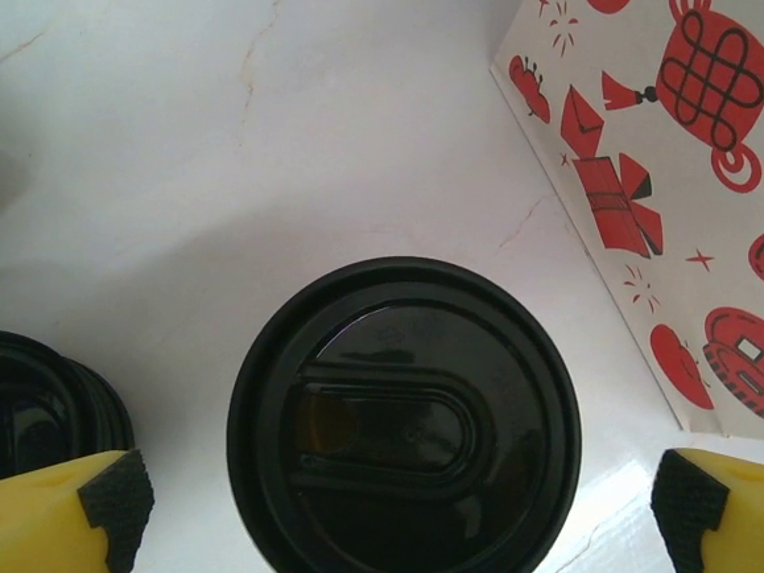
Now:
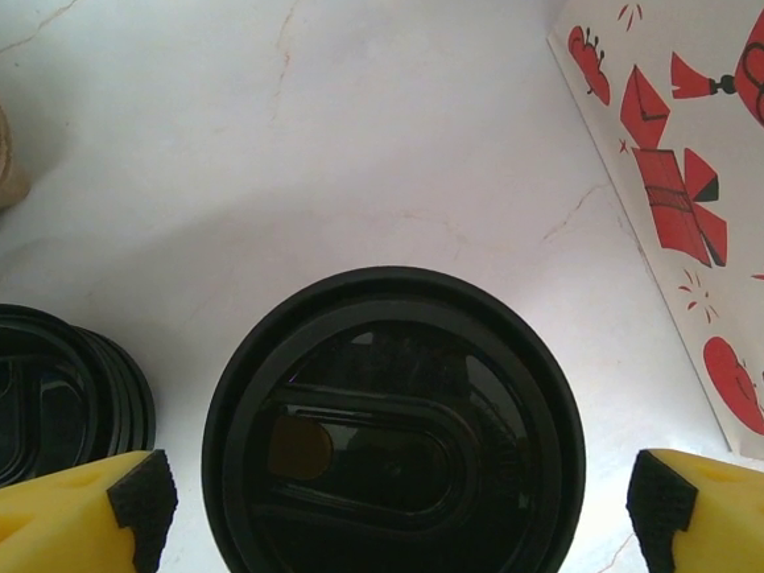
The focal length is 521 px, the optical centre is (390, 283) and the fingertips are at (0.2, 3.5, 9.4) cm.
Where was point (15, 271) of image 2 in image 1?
out of view
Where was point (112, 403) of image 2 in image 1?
[95, 420]
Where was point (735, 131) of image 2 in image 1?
[660, 133]
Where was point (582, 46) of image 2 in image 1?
[522, 73]
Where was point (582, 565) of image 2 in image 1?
[562, 551]
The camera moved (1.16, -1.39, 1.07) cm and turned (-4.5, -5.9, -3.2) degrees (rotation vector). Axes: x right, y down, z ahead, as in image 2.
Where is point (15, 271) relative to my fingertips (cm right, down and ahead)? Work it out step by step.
Match in image 1: out of view, so can't triangulate
Depth by eye ≈ 23.5 cm
Right of the camera ≈ -17.2 cm
Down from the camera ≈ -0.5 cm
Offset = (right, down, depth) - fingertips = (-17.2, -0.5, 23.5) - (0.2, 3.5, 9.4) = (-17.4, -4.0, 14.1) cm
Would closing now pinch that exact spot? no
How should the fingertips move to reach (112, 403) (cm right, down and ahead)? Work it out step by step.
Match in image 1: (95, 420)
Lens distortion: small
With the camera's turn undone = (95, 420) rotated by (4.5, 5.9, 3.2) degrees = (161, 357)
Disparity in x = 161 - 112 = 49 px
Pixels from centre = 161 - 390 = -229 px
Depth = (focal length * move right - pixels from centre * move ahead) / disparity = (521 * 1.16 - (-229) * 1.07) / 49 = (604.36 - (-245.03)) / 49 = 849.39 / 49 = 17.3 cm
Right of the camera = (x - centre x) * depth / focal length = (112 - 390) * 17.3 / 521 = -9.2 cm
Down from the camera = (y - centre y) * depth / focal length = (403 - 283) * 17.3 / 521 = 4.0 cm
Offset = (right, down, depth) - fingertips = (-9.2, 4.0, 17.3) - (0.2, 3.5, 9.4) = (-9.4, 0.5, 7.9) cm
Would closing now pinch that exact spot? no
